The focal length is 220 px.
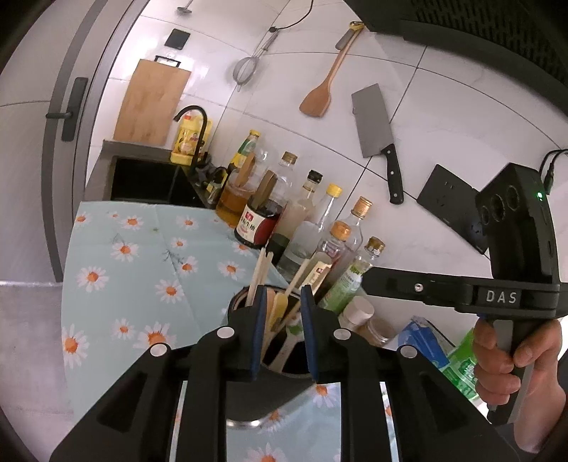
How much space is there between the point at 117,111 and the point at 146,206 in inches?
21.57

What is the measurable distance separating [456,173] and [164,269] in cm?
57.6

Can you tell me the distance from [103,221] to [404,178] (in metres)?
0.646

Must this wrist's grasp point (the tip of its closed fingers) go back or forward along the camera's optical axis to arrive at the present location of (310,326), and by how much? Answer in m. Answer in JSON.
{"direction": "back", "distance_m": 0.046}

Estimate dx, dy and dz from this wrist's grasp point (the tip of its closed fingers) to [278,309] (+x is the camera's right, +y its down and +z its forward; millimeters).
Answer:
(-7, 34, 75)

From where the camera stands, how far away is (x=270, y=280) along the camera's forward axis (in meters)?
0.488

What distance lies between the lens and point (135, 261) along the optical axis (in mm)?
338

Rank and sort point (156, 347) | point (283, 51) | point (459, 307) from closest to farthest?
point (156, 347) < point (459, 307) < point (283, 51)

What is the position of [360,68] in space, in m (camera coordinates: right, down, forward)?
(0.197, -0.444, 0.425)

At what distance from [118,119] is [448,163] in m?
1.085

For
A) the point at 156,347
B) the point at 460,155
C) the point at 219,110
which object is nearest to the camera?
the point at 156,347

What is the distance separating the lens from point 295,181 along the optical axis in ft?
1.723

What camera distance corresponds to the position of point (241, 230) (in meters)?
0.562

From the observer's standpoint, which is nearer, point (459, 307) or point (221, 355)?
point (221, 355)

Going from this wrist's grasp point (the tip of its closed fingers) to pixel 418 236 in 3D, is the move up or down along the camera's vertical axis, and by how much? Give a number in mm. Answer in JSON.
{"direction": "up", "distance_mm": 37}

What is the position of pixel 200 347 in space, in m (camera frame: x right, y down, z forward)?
(-0.030, 0.039, 0.067)

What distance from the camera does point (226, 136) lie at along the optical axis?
2.833 feet

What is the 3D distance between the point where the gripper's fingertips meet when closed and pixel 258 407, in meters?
0.130

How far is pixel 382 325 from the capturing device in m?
0.374

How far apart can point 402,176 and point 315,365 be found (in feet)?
1.393

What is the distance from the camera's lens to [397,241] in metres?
0.397

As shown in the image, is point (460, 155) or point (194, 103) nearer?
point (460, 155)

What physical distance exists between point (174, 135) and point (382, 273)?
3.312 feet

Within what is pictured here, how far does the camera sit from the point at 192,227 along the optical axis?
519 mm

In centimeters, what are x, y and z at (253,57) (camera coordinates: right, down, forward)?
(-13.5, -76.5, 68.9)

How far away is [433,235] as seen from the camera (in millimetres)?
344

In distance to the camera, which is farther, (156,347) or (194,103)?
(194,103)
